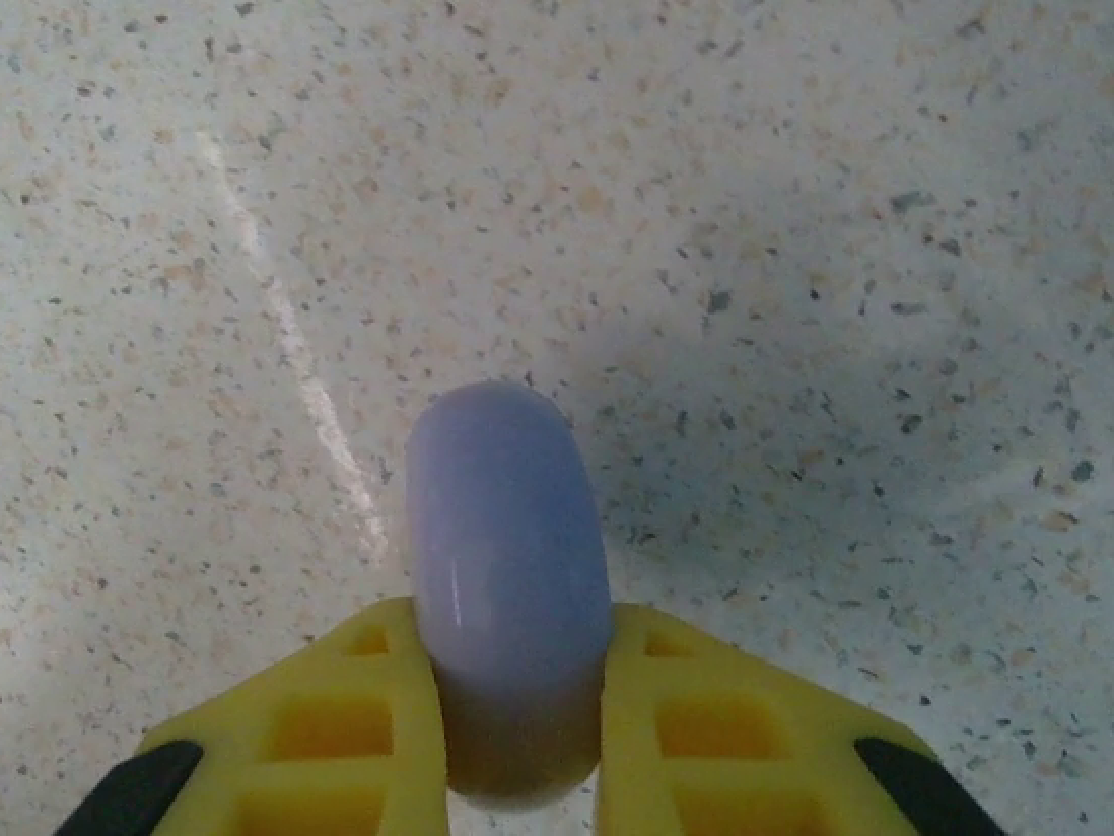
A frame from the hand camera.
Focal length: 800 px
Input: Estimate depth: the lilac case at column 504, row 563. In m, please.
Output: The lilac case at column 504, row 563 sits about 0.078 meters away.
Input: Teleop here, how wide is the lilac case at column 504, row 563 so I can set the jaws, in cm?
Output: That'd be about 2.0 centimeters.
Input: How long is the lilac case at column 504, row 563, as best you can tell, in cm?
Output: Probably 4.5 centimeters.
